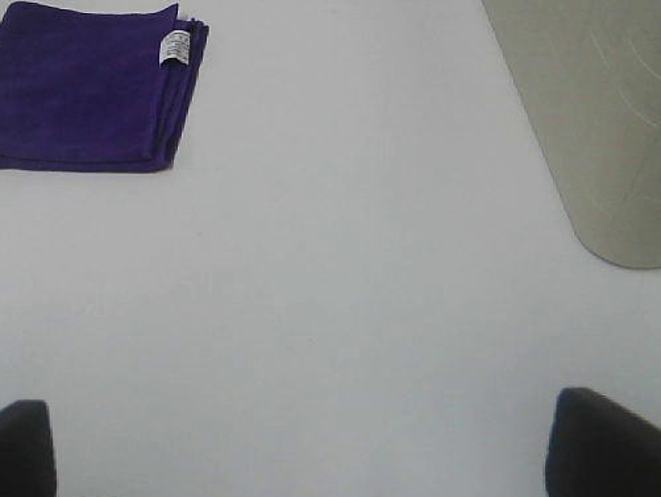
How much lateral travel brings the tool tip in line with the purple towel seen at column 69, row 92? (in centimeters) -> 15.8 cm to the left
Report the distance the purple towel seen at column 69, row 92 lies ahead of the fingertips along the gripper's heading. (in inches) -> ~15.8 in
